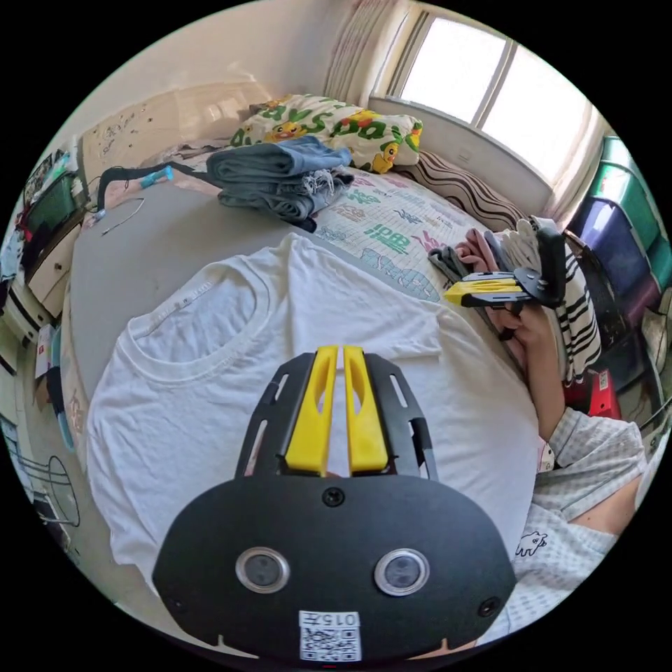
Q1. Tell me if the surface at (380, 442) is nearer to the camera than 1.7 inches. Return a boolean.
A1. false

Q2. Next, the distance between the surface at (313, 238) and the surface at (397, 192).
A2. 21.0 inches

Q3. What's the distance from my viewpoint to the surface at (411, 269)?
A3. 13.5 inches

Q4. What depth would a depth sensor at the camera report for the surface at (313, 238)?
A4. 12.6 inches

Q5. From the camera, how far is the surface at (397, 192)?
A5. 23.2 inches

